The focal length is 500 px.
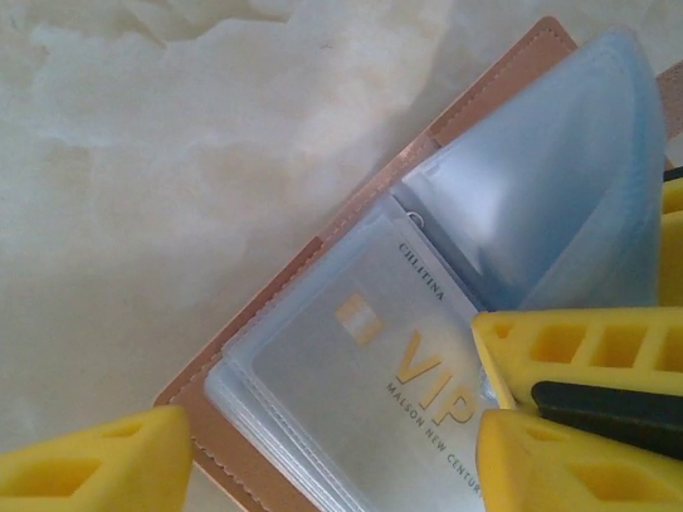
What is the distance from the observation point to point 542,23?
0.166m

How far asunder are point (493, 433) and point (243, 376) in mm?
52

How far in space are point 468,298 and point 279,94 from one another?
7.4 cm

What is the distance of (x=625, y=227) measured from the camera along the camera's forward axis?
0.341 ft

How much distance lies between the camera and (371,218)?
12.5cm

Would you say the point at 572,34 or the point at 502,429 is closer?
the point at 502,429

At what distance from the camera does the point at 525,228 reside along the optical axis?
0.364 feet

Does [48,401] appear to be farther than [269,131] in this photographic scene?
No

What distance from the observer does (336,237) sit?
0.437 feet

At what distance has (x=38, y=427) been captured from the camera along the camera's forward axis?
104 mm

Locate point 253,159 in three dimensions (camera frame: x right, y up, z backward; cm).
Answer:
(-2.3, 2.5, -12.8)

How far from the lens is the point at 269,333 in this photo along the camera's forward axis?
110 mm

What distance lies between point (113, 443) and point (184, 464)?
20 millimetres

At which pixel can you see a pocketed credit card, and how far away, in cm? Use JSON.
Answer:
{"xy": [364, 361], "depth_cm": 11.6}

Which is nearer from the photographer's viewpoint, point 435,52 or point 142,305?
point 142,305

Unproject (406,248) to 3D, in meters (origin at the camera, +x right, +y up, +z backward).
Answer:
(0.016, 0.002, -0.125)

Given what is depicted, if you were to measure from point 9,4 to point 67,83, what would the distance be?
0.022 metres

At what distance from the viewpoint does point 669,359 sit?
0.080 m
